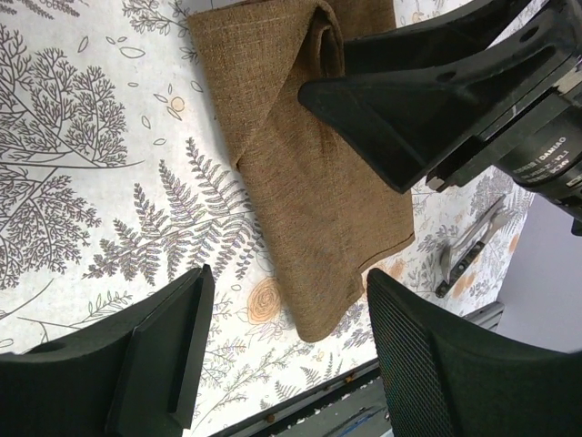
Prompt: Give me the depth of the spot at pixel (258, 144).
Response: Depth: 22.1 centimetres.

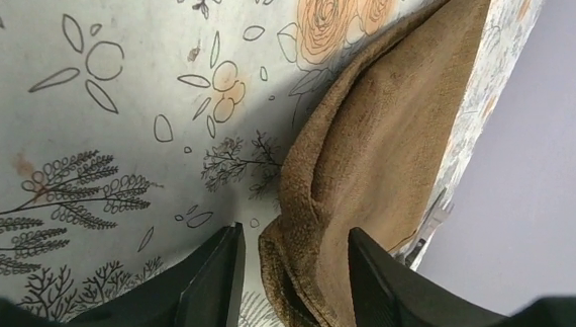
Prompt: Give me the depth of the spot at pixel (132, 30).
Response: Depth: 8.7 centimetres.

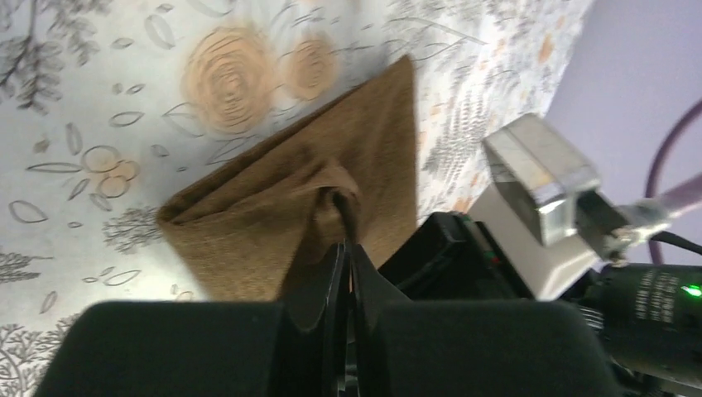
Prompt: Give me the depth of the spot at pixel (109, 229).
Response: Depth: 11.6 centimetres.

